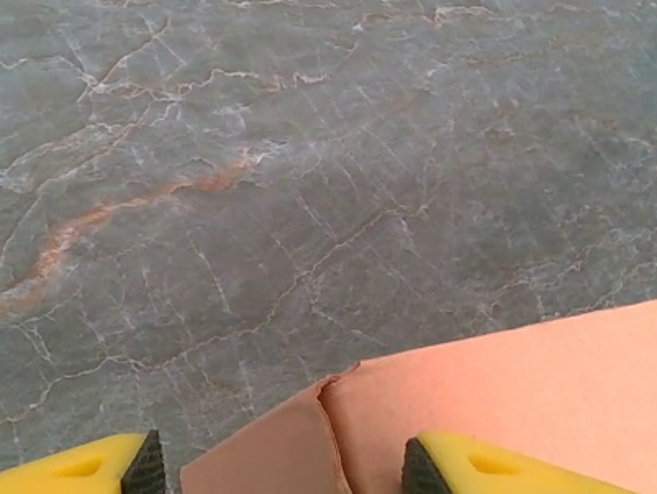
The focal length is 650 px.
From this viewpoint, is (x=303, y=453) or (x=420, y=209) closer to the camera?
(x=303, y=453)

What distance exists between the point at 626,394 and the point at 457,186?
15.8 cm

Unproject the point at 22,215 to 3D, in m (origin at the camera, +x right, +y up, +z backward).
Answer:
(-0.094, 0.010, -0.190)

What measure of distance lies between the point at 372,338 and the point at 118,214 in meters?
0.095

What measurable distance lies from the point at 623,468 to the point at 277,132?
16.8cm

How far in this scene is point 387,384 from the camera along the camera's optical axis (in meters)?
0.105

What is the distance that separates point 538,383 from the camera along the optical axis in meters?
0.115

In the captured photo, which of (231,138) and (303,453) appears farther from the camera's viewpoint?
(231,138)

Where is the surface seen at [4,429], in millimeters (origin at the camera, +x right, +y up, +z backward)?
(-86, -48, -165)

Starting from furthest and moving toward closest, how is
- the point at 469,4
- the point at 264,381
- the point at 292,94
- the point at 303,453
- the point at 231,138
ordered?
the point at 469,4 → the point at 292,94 → the point at 231,138 → the point at 264,381 → the point at 303,453

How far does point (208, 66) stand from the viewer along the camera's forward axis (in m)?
0.244

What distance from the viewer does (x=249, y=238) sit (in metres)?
0.220

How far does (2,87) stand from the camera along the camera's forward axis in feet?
0.670

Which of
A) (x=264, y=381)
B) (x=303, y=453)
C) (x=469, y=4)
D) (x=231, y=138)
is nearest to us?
(x=303, y=453)

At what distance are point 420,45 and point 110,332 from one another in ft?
0.637

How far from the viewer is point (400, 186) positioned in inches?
10.13

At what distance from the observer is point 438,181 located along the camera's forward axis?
0.267 metres

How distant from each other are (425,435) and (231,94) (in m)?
0.181

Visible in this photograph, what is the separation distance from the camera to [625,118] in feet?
1.111

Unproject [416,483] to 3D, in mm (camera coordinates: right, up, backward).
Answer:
(12, -32, -88)

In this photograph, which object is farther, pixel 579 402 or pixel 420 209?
pixel 420 209

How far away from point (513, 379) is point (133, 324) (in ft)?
0.391

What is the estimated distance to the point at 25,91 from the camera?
207 mm
